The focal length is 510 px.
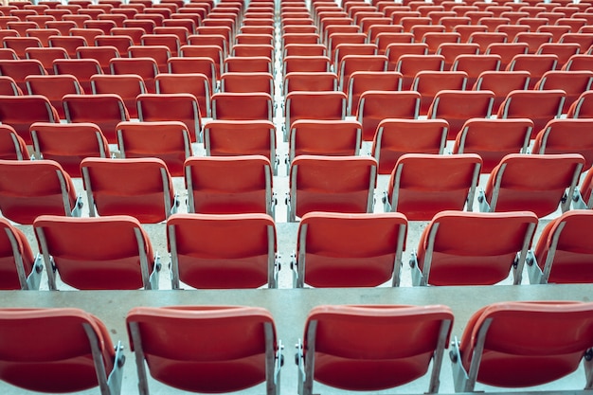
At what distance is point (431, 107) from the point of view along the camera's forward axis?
12.9 feet

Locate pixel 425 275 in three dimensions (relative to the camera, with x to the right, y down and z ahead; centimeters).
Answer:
(59, 36, 232)

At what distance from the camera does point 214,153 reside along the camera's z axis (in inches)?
131

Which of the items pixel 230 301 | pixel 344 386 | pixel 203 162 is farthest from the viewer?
pixel 203 162

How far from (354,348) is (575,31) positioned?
24.2 ft

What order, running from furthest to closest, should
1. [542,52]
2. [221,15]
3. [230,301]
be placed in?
[221,15] > [542,52] > [230,301]

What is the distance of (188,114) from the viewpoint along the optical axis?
3.97 m

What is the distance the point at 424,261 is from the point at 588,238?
0.71m

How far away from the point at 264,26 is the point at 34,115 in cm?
380

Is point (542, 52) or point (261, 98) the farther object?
point (542, 52)

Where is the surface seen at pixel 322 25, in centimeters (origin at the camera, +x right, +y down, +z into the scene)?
(38, -248, 727)

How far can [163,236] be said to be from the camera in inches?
111

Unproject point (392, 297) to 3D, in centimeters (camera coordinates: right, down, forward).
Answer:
(42, 44, 222)

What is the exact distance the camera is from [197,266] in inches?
90.5

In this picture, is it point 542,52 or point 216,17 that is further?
point 216,17

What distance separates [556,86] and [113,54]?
14.6 feet

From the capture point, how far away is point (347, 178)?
2752mm

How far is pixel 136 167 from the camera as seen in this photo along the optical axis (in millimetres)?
2598

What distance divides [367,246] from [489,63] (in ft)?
11.7

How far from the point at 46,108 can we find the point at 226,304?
2.55 meters

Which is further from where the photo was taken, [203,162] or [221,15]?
[221,15]

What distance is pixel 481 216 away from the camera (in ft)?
6.60

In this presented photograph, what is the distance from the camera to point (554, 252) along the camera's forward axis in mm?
2240
